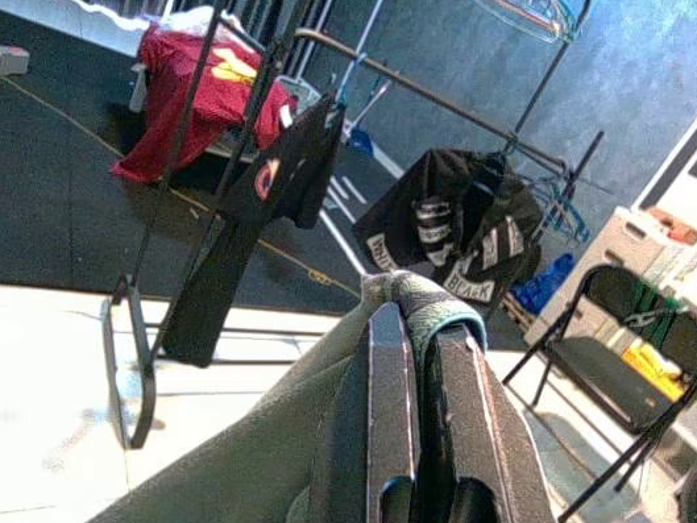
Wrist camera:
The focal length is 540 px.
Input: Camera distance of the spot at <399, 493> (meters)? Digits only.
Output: 0.065
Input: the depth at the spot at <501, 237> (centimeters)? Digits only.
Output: 106.9
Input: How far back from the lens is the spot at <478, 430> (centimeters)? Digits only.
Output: 7.2
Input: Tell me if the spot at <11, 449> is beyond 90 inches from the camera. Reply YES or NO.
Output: NO
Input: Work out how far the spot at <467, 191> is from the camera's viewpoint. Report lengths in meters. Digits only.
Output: 1.116
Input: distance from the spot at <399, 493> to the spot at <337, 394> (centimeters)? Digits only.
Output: 2.1
